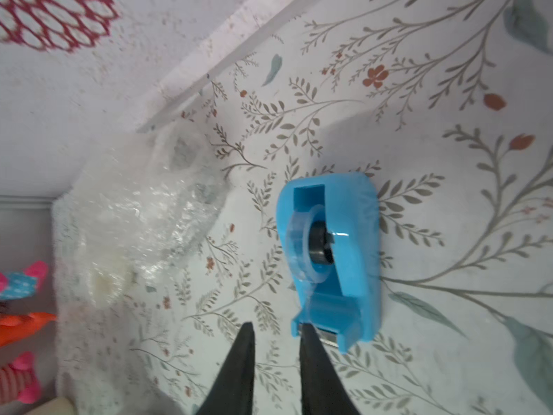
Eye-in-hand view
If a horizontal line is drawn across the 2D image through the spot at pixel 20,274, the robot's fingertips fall below it.
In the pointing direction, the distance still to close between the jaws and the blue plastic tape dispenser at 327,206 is 5.4 cm.
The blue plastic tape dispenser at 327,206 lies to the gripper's right.
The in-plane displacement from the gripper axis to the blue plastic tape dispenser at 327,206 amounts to 2.7 cm right and 2.9 cm up.
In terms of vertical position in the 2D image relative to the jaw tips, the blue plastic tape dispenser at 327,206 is further up.
